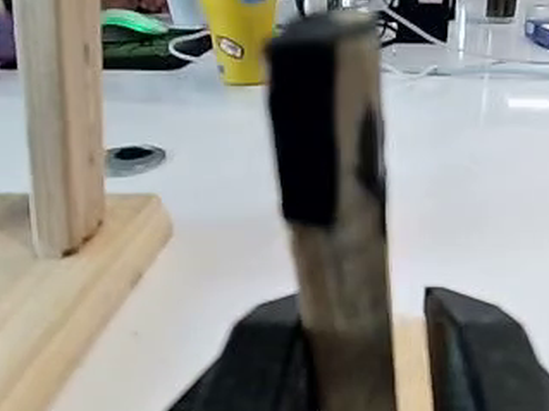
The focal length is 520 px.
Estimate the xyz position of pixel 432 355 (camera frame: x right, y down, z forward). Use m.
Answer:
(0.025, 0.023, 0.078)

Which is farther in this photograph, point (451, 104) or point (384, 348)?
point (451, 104)

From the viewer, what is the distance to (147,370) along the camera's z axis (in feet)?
0.716

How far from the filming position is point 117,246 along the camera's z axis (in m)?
0.264

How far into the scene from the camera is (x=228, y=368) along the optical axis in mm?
70

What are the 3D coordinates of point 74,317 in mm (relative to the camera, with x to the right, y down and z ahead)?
(-80, 46, 223)

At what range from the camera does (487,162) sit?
0.375 metres

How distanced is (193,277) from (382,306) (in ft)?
0.706

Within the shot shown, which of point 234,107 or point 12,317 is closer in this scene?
point 12,317

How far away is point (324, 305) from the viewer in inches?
2.75

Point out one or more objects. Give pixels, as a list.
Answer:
- dark-tipped stick [329, 136]

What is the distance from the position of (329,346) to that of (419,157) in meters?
0.345

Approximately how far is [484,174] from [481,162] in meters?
0.025

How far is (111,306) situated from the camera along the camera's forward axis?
24.9cm

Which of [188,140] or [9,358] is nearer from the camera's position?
[9,358]

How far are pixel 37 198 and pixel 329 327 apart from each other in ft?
0.697

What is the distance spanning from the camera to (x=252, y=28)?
0.604m

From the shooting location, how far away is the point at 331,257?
6.7cm
